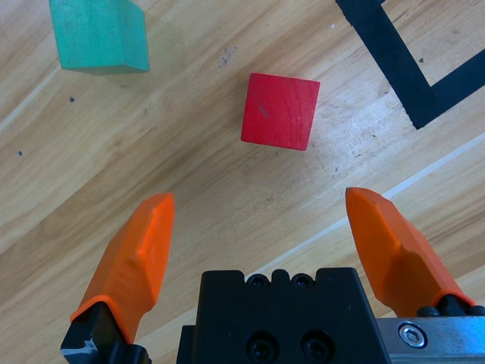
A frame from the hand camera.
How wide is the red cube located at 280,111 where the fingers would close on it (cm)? 4 centimeters
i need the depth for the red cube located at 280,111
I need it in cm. 17 centimeters
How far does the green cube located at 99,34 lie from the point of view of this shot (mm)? 171 millimeters
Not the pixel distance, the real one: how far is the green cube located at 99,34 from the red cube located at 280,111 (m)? 0.11 meters
